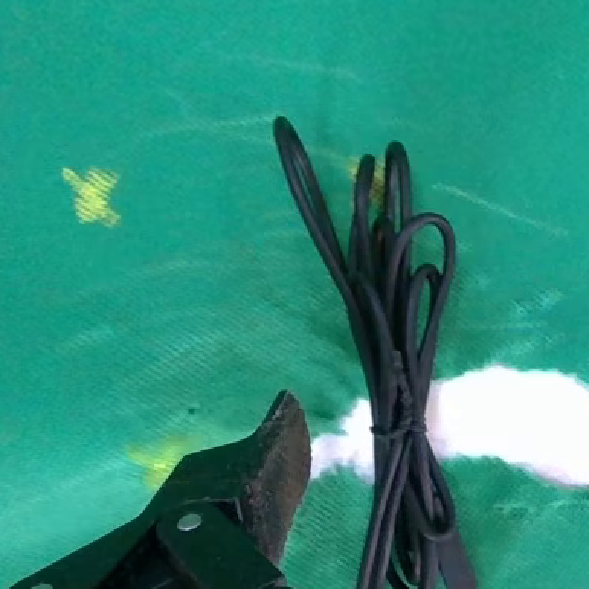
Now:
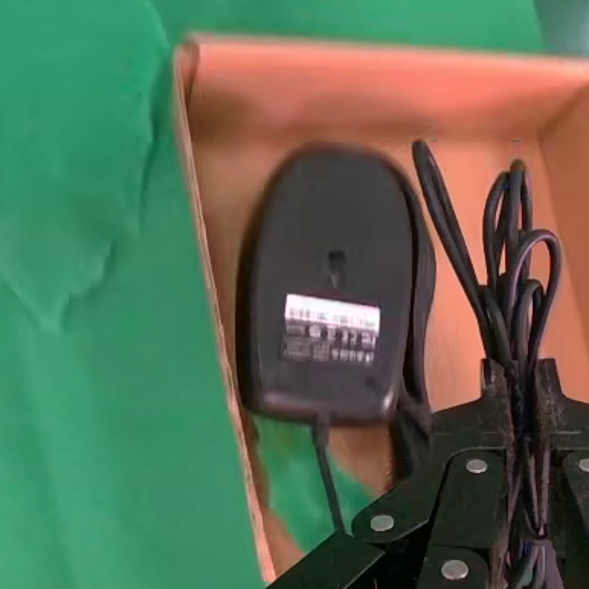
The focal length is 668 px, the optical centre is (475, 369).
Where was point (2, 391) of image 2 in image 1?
out of view
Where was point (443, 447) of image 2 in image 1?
on the gripper
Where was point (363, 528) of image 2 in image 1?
on the gripper
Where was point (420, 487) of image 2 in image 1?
on the gripper
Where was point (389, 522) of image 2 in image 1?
on the gripper
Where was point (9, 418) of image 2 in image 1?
out of view
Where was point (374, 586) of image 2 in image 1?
on the gripper
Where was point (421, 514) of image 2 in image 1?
on the gripper
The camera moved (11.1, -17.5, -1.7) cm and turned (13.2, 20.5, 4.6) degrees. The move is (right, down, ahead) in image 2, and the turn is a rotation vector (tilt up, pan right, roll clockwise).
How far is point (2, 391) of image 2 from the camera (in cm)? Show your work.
Match in image 1: out of view, so can't triangulate
Depth by eye: about 23.2 cm
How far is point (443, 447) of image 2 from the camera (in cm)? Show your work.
Match in image 1: it moves with the camera, so can't triangulate
Depth by eye: about 12.1 cm
